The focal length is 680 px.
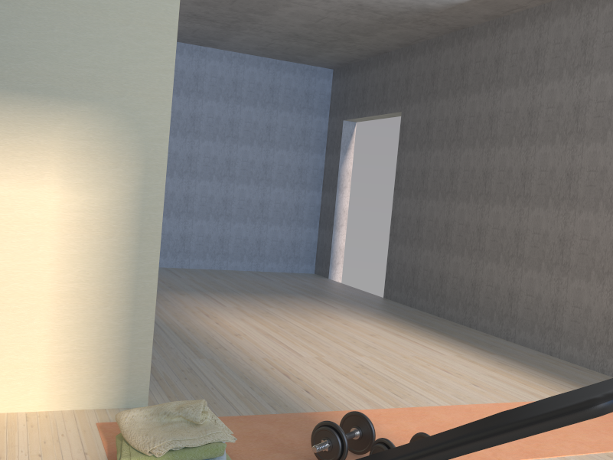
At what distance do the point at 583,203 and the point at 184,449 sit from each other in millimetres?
3723

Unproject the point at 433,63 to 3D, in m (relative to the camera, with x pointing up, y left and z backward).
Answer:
(1.70, -1.29, -6.91)

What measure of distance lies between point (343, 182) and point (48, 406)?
6.20 meters

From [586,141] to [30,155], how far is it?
387 centimetres

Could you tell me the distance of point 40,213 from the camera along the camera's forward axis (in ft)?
9.54

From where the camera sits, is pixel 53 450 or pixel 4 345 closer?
pixel 53 450

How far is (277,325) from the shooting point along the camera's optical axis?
5387 mm

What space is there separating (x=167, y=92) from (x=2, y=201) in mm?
848

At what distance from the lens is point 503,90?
19.3ft

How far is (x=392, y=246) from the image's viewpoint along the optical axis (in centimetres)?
742

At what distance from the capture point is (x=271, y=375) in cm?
390

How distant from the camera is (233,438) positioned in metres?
2.49

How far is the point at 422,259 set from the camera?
22.5 ft

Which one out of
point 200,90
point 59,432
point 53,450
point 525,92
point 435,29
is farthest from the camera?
point 200,90

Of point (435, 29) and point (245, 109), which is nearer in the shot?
point (435, 29)

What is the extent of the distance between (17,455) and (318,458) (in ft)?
3.68

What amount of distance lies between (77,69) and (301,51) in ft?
18.1

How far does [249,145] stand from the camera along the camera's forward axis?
8.75 metres

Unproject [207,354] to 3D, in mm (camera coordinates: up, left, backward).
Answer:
(-781, 618, -4248)

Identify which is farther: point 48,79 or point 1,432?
point 48,79

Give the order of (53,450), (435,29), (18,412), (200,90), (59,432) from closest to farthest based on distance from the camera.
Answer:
(53,450), (59,432), (18,412), (435,29), (200,90)

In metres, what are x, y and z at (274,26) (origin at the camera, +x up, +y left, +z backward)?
(2.11, 0.33, -7.06)

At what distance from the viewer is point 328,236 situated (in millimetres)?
8917
